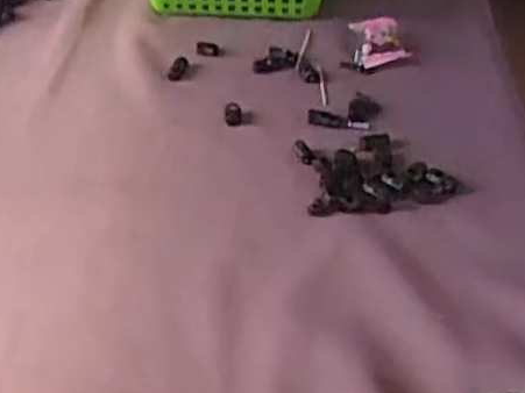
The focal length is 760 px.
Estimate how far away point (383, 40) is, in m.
0.68
